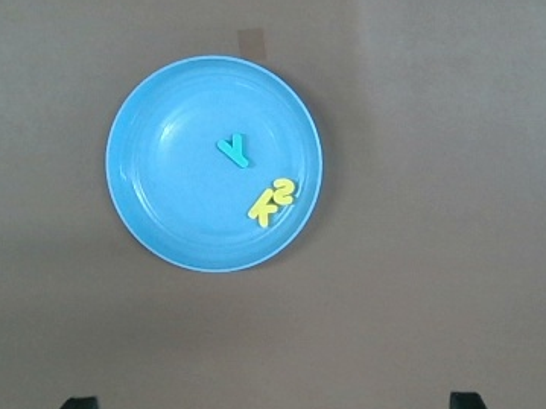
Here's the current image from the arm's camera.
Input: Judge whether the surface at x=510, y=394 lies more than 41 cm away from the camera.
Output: yes
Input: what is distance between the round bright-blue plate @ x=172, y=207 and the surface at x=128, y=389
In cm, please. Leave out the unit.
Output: 18.8
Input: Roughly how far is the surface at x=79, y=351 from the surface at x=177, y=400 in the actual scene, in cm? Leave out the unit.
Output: 10.7
